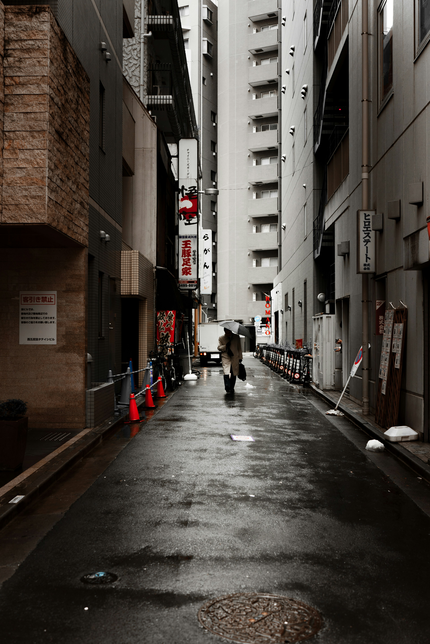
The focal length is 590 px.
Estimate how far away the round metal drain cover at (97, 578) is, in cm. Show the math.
Opposite edges: (81, 577), (117, 577)
True size ≈ 27.6 cm
Size in the image = 117 - 81 = 36 px
Distance = focal length × true size / size in the image = 590 × 27.6 / 36 = 452.3 cm
